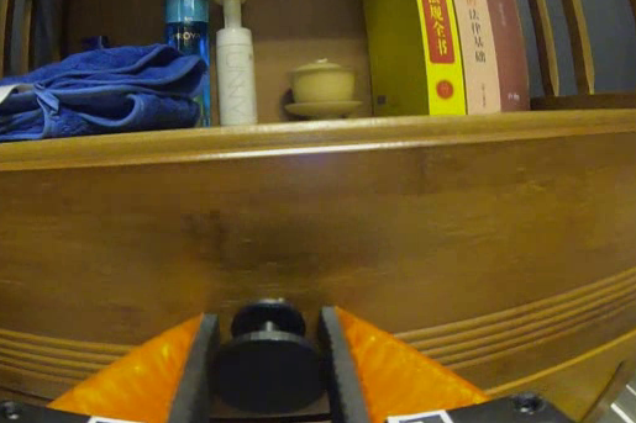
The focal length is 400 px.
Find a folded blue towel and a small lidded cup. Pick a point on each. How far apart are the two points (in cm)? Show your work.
Folded blue towel: at (87, 93), depth: about 23.8 cm
Small lidded cup: at (322, 85), depth: about 43.0 cm
Offset across the image: about 17.9 cm
Depth offset = 43.0 - 23.8 = 19.2 cm
Straight-line distance = sqrt(offset across the image^2 + depth offset^2) = sqrt(17.9^2 + 19.2^2) = 26.2 cm
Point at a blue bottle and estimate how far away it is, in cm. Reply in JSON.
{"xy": [187, 24], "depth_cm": 43.0}
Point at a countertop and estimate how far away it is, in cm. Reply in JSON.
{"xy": [272, 135], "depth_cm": 15.5}
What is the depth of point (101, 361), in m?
0.15
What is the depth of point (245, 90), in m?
0.47
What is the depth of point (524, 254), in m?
0.16
